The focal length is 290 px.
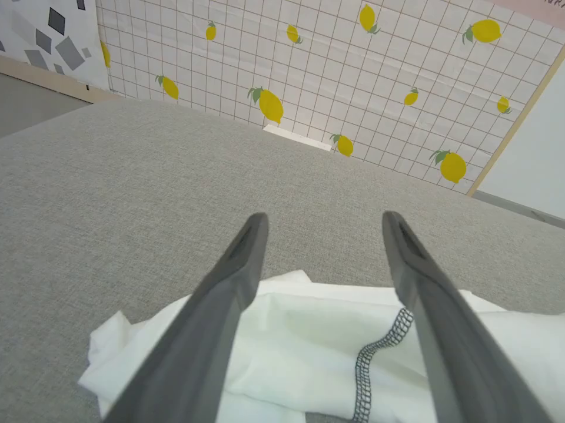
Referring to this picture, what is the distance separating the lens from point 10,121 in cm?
92.7

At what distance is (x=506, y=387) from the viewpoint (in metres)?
0.049

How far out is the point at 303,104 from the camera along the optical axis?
2.823ft

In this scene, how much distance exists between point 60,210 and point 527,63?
3.082ft

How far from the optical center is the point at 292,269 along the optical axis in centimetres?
21.7

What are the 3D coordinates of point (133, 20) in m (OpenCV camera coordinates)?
(-0.441, -0.570, 0.863)

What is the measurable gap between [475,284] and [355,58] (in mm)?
699

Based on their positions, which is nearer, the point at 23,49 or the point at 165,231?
the point at 165,231

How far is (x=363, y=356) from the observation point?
6.15 inches

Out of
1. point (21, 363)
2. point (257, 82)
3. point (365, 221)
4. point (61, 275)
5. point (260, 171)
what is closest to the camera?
point (21, 363)

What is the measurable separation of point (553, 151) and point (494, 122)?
37.8 centimetres

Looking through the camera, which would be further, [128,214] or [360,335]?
[128,214]

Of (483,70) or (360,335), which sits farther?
(483,70)

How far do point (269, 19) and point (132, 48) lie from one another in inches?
18.30

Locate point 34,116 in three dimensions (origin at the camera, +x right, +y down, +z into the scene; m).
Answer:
(-0.801, -0.310, 0.974)

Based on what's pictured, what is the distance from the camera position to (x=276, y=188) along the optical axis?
292 mm

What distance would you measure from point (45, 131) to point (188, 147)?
14.9 centimetres

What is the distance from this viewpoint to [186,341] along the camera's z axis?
66 mm

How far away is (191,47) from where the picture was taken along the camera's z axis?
862mm

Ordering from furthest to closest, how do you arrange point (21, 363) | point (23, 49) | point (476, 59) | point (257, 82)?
point (23, 49) → point (257, 82) → point (476, 59) → point (21, 363)

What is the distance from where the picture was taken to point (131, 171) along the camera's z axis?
28.0cm

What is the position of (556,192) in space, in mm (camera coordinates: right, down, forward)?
(1015, -67, 942)

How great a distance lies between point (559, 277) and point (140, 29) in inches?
44.20
